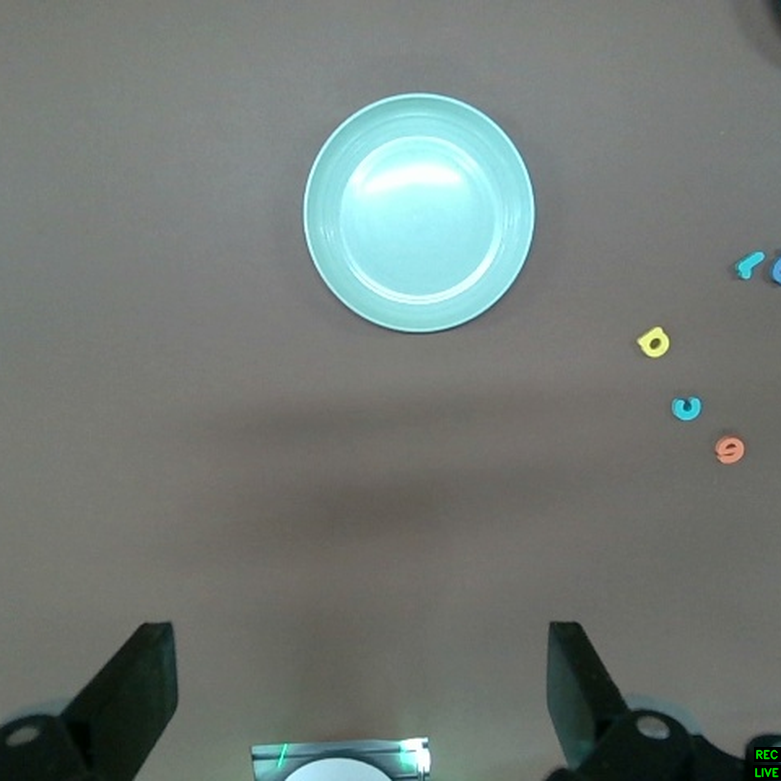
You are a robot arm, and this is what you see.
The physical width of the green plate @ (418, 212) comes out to 19.9 cm.
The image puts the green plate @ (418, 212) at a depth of 55.6 cm.
